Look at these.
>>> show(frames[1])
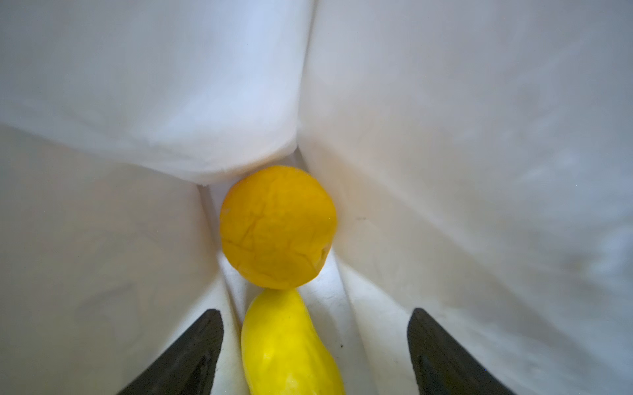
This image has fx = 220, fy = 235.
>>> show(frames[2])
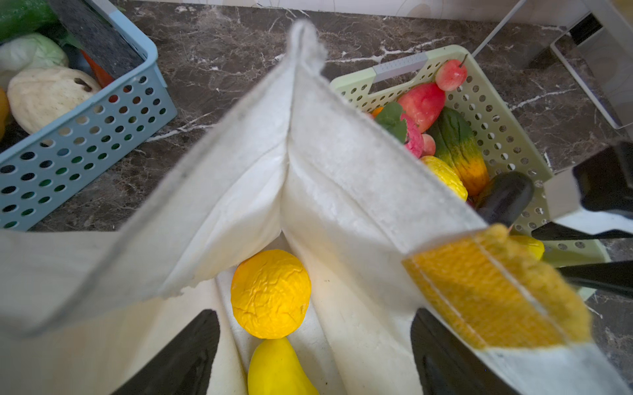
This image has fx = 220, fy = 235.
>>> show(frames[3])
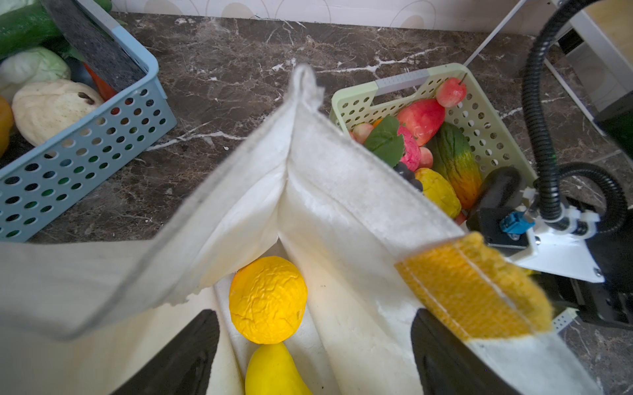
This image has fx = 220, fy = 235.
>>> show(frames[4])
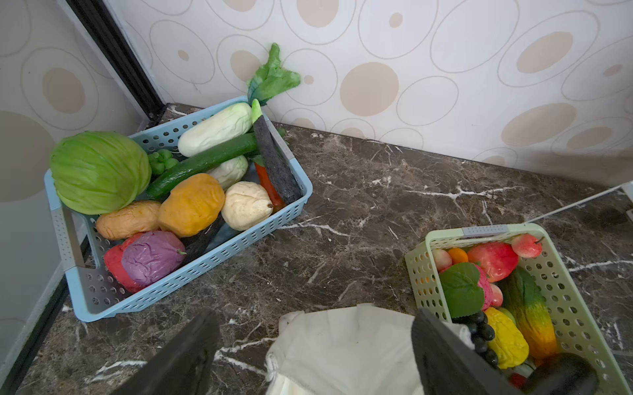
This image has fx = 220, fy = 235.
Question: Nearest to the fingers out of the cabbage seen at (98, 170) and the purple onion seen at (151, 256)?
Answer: The purple onion.

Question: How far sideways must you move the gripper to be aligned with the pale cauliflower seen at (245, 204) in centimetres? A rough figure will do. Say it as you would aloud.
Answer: Nine centimetres to the left.

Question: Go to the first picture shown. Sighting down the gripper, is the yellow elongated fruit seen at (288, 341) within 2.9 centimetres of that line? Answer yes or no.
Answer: No.

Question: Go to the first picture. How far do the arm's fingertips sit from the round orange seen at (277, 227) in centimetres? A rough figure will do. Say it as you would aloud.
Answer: Four centimetres.

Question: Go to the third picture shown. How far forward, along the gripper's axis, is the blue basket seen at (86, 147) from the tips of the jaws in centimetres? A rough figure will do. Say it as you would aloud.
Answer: Fifteen centimetres.

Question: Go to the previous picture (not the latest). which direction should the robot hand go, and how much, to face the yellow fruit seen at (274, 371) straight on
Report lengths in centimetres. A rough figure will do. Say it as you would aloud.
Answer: Three centimetres to the left / thirteen centimetres down.

